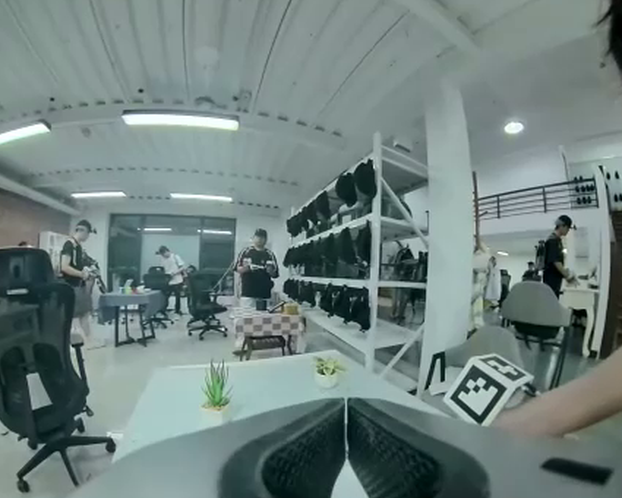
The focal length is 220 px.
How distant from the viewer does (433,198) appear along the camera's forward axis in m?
1.477

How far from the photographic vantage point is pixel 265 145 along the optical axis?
132.79 inches

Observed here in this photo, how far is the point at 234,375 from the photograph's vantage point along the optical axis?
57.2 cm

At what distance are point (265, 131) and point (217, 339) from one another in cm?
312.9

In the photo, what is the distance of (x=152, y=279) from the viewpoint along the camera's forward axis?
3690 mm

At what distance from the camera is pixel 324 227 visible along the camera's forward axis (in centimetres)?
254.4

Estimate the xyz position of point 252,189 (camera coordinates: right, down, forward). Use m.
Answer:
(-1.331, -1.358, 5.039)

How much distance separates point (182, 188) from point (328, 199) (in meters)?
4.173

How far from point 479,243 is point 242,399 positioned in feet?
6.402

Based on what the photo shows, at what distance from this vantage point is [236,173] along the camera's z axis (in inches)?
170.03

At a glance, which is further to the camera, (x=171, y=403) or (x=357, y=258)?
(x=357, y=258)

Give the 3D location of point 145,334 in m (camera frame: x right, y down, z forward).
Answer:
(-2.804, 1.303, 3.117)

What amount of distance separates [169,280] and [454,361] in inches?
179.89

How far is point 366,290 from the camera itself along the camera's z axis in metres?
1.370

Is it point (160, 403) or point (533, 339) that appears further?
point (533, 339)

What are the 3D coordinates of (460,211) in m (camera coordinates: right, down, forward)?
(1.024, -0.294, 1.341)

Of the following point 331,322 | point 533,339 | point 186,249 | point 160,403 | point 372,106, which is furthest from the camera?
point 186,249

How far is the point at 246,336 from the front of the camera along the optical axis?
76.54 inches

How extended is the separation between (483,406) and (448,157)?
1698 mm

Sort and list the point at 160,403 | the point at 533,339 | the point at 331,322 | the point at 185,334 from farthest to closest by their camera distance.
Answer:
1. the point at 185,334
2. the point at 331,322
3. the point at 533,339
4. the point at 160,403

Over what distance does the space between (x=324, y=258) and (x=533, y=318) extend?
1.673 meters

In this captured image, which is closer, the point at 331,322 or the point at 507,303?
the point at 507,303

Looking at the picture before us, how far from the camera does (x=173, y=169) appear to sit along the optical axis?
155.36 inches
